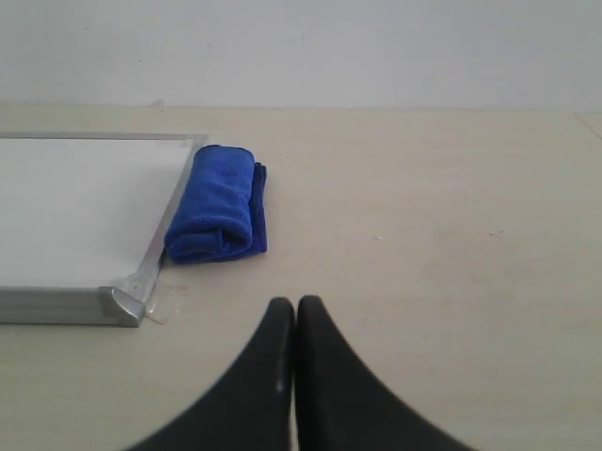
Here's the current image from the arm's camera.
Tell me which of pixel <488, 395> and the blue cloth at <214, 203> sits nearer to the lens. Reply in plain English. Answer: Looks like pixel <488, 395>.
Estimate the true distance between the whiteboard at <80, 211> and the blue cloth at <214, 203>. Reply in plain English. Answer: My estimate is 14.9 centimetres.
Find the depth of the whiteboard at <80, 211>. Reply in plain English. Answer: Looks like 45.7 centimetres.
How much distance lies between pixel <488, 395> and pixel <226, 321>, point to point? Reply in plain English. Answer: Around 18.3 centimetres, point to point.
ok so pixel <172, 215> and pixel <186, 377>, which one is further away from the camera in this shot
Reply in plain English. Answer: Pixel <172, 215> is deeper.
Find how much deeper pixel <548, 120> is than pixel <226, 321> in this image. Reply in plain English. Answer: Pixel <548, 120> is farther by 27.6 centimetres.
